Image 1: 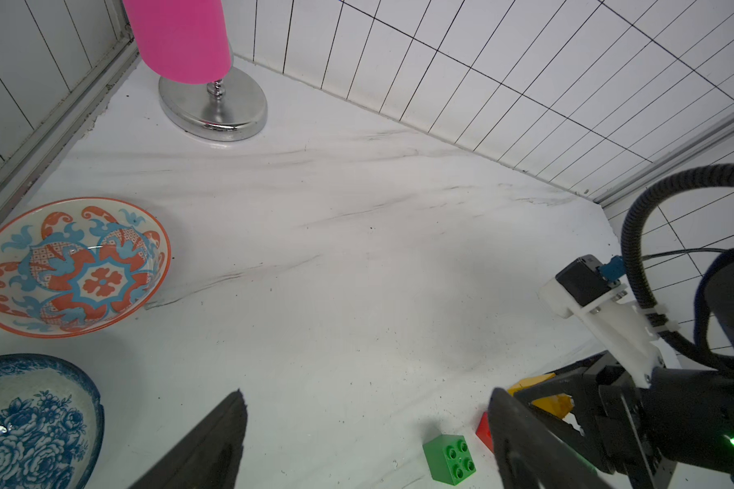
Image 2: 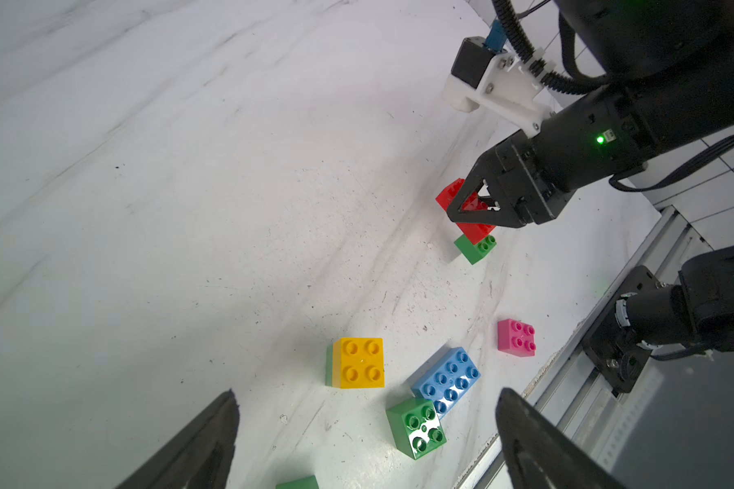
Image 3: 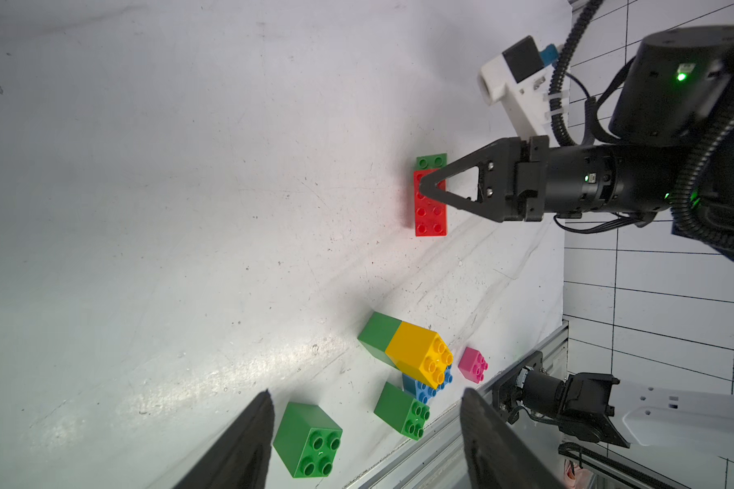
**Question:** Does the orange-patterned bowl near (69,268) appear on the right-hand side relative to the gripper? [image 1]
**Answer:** No.

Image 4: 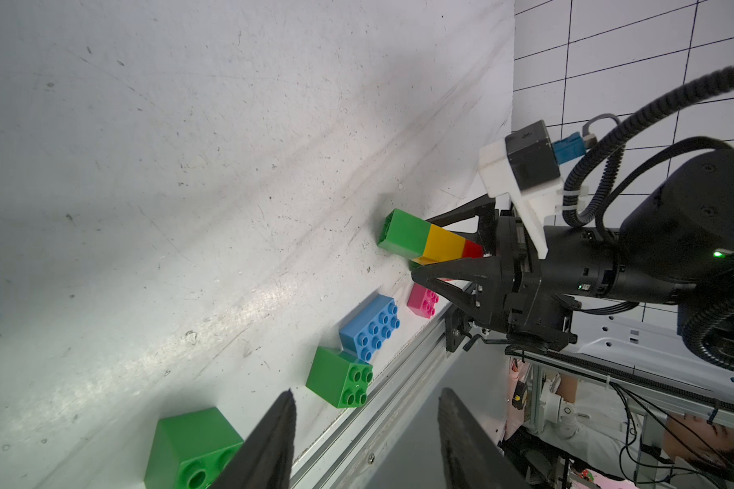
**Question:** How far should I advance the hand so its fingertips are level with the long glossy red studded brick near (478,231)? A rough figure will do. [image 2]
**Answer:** Looks like 20 cm.

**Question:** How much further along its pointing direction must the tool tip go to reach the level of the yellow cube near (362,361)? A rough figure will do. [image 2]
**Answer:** About 7 cm.

